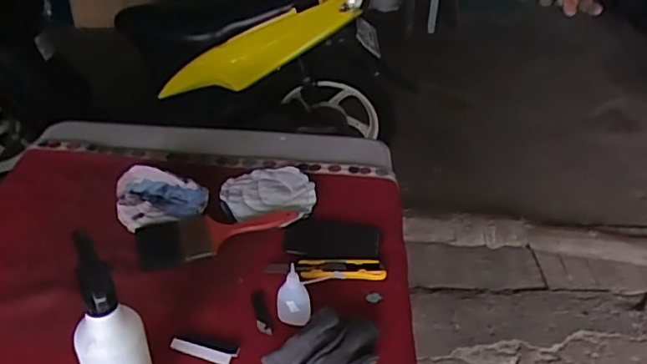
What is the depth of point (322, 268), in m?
0.819
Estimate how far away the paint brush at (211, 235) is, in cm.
89.2
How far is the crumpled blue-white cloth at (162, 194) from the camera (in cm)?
90.9
